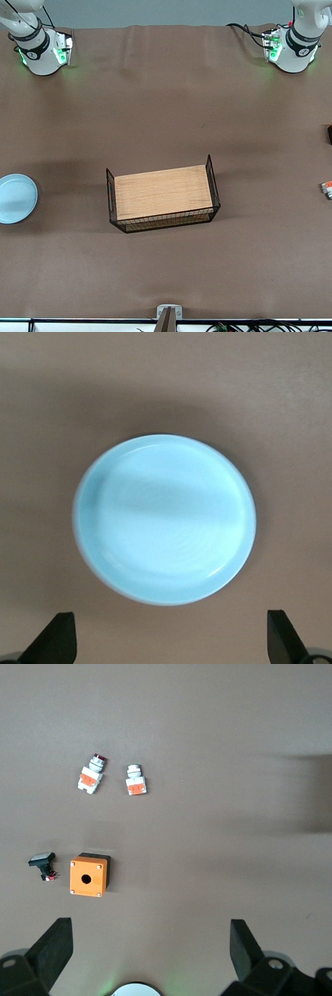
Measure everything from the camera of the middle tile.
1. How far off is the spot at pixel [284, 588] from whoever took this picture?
Its depth is about 354 millimeters.
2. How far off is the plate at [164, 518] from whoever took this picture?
Its depth is about 349 millimeters.
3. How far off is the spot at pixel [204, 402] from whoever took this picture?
Its depth is about 311 millimeters.
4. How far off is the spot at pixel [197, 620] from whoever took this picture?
Its depth is about 379 millimeters.
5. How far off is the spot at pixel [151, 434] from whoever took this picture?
Its depth is about 327 millimeters.
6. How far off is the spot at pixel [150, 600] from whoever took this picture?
Its depth is about 367 millimeters.
